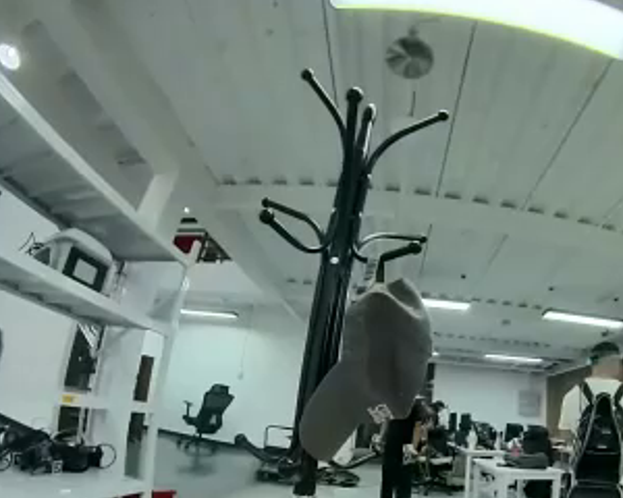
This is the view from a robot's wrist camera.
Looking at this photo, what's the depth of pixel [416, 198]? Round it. 2.48 m
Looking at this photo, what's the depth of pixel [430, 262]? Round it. 3.30 m
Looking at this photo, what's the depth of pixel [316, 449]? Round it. 0.35 m
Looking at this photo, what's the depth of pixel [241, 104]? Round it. 2.19 m
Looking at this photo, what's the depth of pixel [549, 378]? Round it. 3.78 m
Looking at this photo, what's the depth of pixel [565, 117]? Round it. 1.49 m
